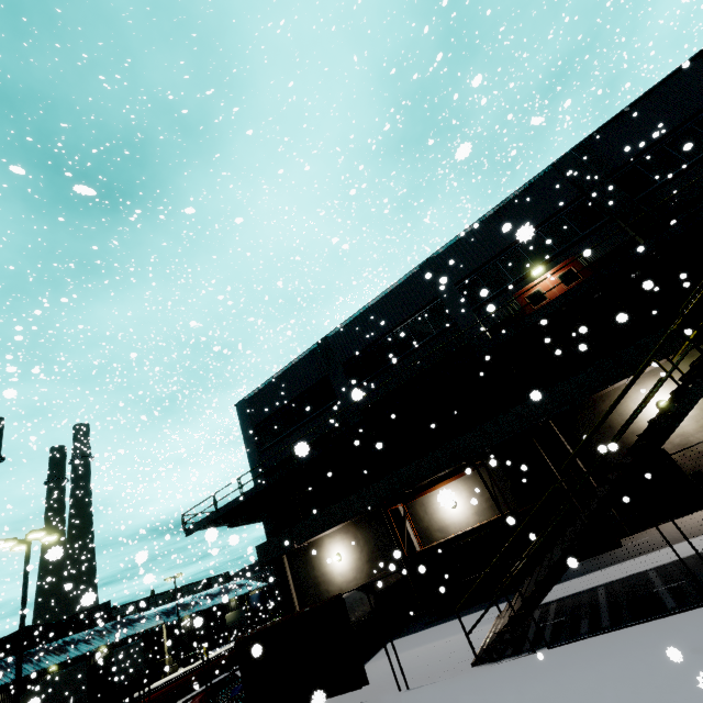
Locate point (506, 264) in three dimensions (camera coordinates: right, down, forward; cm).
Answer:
(786, -441, 1777)

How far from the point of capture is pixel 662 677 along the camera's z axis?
456cm

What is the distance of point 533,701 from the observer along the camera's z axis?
530 cm

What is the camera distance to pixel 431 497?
55.0 ft

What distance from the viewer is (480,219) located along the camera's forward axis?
18.8 metres

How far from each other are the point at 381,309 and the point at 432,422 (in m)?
7.29

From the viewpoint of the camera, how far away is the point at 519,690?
5758 mm

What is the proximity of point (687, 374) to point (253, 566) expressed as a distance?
79648 millimetres

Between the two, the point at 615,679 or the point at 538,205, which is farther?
the point at 538,205

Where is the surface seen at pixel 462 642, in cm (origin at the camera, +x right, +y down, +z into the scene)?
(305, 794, 961)

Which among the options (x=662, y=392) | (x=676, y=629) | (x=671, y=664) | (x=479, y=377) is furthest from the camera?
(x=479, y=377)

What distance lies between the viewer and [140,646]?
34.5 m

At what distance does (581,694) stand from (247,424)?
21960 millimetres

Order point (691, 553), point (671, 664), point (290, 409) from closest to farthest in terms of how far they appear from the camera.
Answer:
point (671, 664) < point (691, 553) < point (290, 409)

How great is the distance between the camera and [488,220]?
1877cm

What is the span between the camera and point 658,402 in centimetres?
1316

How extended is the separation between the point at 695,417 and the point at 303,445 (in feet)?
52.2

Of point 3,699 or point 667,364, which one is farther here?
point 3,699

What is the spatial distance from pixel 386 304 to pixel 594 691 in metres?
17.7

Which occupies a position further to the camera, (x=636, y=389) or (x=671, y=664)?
(x=636, y=389)

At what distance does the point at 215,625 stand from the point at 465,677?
61.3 metres

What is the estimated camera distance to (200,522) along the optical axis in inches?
789

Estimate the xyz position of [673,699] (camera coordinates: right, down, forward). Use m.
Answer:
(3.78, 4.08, 4.12)
